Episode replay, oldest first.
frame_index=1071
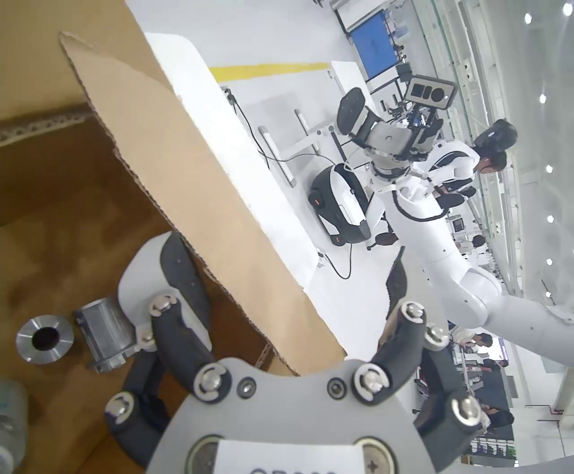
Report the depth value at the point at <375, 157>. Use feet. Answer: 1.1
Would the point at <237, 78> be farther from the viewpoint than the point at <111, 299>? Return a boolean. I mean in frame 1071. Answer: True
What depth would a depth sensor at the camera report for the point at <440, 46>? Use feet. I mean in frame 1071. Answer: 15.8
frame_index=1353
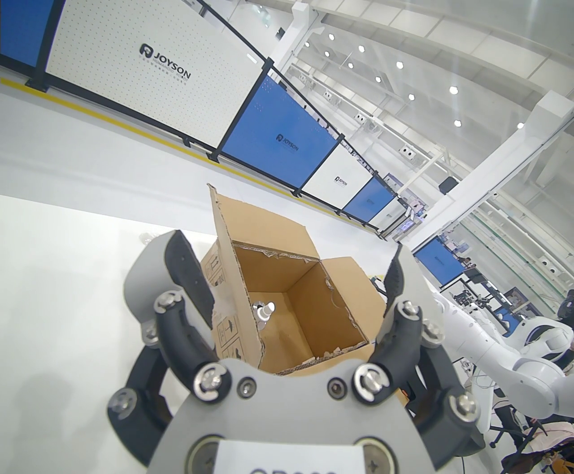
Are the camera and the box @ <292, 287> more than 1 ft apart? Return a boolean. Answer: True
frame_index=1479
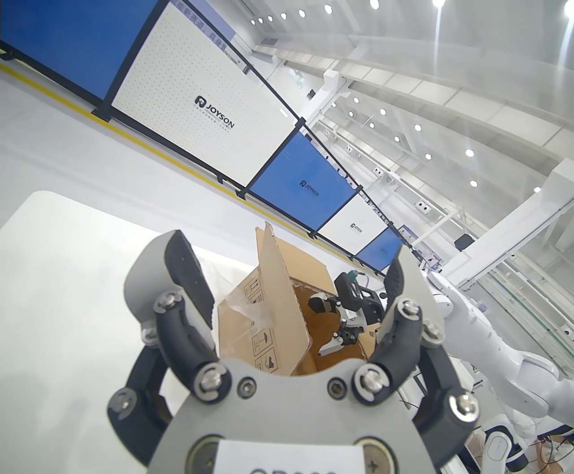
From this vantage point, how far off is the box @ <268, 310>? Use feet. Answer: 1.2
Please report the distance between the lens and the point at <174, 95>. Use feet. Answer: 6.1
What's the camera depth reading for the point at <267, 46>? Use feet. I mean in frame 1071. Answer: 6.6
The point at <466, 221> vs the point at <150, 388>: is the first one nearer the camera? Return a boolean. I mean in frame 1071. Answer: False
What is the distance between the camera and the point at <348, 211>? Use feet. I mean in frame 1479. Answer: 11.8
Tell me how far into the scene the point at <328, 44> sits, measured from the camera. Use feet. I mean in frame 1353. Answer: 19.4
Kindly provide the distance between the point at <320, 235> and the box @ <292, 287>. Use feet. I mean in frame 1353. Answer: 8.4
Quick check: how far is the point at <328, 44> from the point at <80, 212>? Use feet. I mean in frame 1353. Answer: 26.0
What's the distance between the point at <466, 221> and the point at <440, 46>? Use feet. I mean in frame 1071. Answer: 14.4
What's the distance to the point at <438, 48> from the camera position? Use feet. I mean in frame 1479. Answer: 14.3
